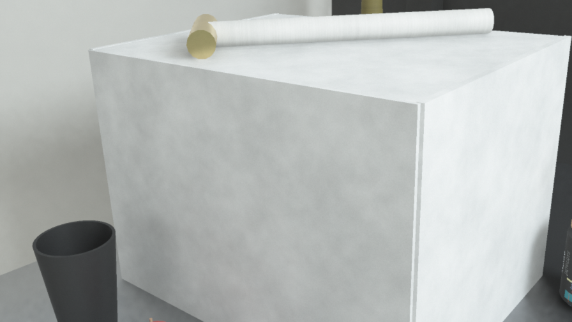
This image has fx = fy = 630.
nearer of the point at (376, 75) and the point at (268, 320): point at (376, 75)
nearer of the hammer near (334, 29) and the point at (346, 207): point at (346, 207)
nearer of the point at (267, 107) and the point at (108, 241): point at (267, 107)
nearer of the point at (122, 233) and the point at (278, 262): point at (278, 262)
